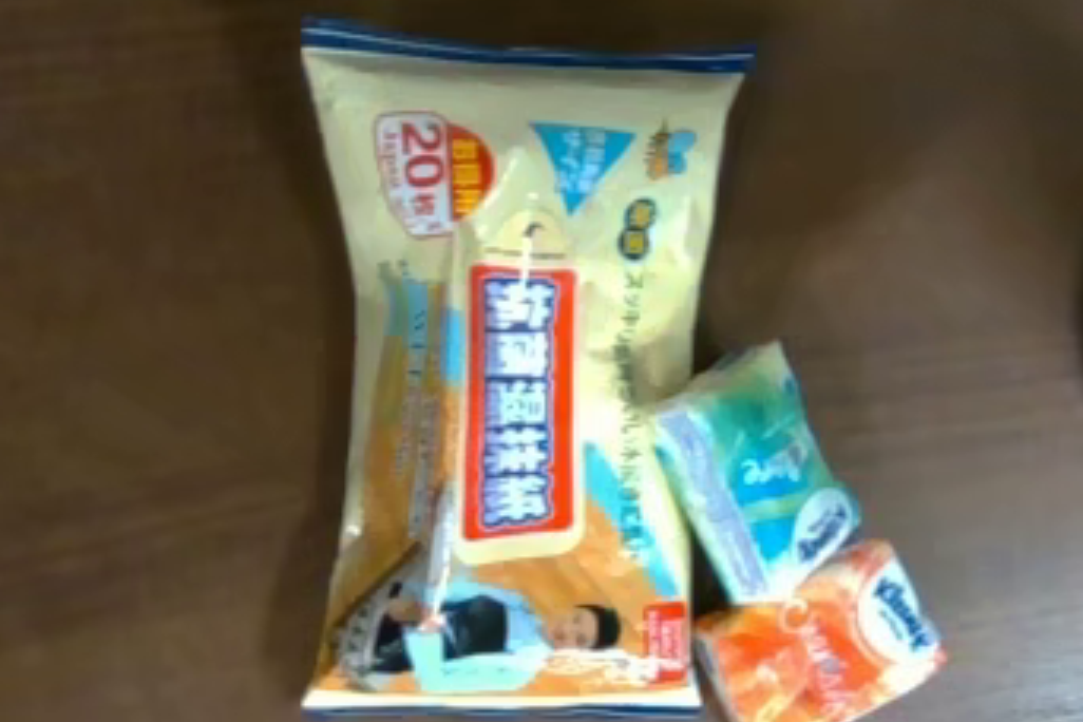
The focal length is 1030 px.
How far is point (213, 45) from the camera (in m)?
0.34
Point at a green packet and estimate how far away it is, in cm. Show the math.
Position in the image: (774, 514)
Edges: (705, 374), (803, 577)
Size in pixels = √((803 − 705)² + (577 − 374)²) = 225 px
Physical size ≈ 7.5 cm
Depth = focal length × physical size ÷ size in pixels = 1030 × 7.5 ÷ 225 = 34.3 cm
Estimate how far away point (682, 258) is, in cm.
33.8
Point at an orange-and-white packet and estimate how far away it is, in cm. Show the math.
Position in the image: (815, 657)
Edges: (723, 697), (916, 601)
Size in pixels = √((916 − 723)² + (697 − 601)²) = 216 px
Physical size ≈ 7.4 cm
Depth = focal length × physical size ÷ size in pixels = 1030 × 7.4 ÷ 216 = 35.3 cm
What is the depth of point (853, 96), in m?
0.36
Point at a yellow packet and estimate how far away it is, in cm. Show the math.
Position in the image: (520, 156)
Edges: (520, 709), (527, 51)
Size in pixels = √((527 − 520)² + (709 − 51)²) = 658 px
Physical size ≈ 20.6 cm
Depth = focal length × physical size ÷ size in pixels = 1030 × 20.6 ÷ 658 = 32.2 cm
